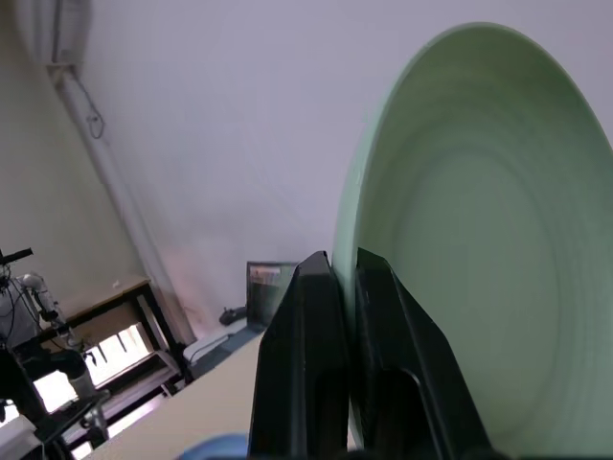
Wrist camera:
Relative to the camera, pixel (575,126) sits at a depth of 16.5 centimetres.
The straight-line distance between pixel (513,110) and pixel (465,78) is 3.7 centimetres.
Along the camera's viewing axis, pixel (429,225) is 13.4 centimetres out.
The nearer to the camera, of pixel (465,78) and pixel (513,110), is pixel (465,78).
